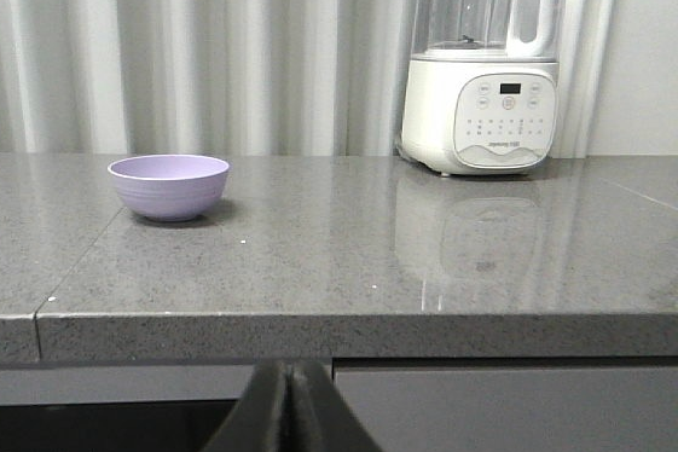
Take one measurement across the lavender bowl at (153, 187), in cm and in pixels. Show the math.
True size ≈ 11.6 cm
Edge pixels: (115, 187), (224, 187)
Size in the image = 224 - 115 = 109 px
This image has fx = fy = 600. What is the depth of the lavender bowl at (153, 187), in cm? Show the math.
Depth = focal length · true size / size in the image = 600 · 11.6 / 109 = 63.9 cm
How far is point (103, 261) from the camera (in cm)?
55.5
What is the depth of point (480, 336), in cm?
47.4
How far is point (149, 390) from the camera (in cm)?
48.9
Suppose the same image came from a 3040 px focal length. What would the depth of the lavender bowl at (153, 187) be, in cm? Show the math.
Depth = focal length · true size / size in the image = 3040 · 11.6 / 109 = 323.5 cm
